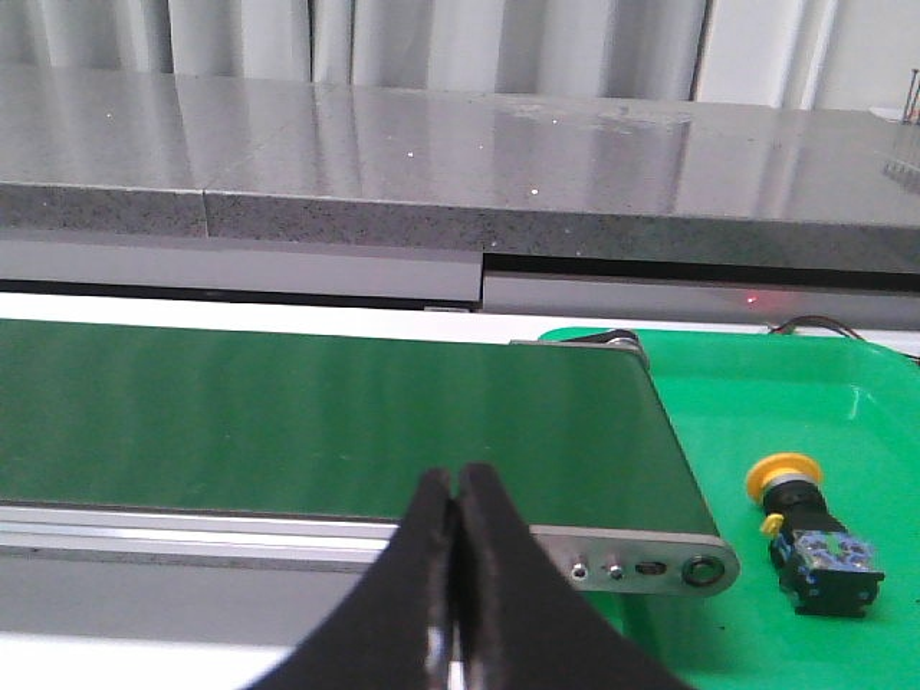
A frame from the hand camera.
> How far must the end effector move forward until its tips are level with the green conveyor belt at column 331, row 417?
19.9 cm
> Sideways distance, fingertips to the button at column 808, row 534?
Right by 16.0 cm
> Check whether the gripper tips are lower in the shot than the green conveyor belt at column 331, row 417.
Yes
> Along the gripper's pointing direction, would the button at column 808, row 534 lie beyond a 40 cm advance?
No
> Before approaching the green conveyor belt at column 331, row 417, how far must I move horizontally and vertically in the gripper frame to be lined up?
Left by 6.3 cm; down by 8.5 cm
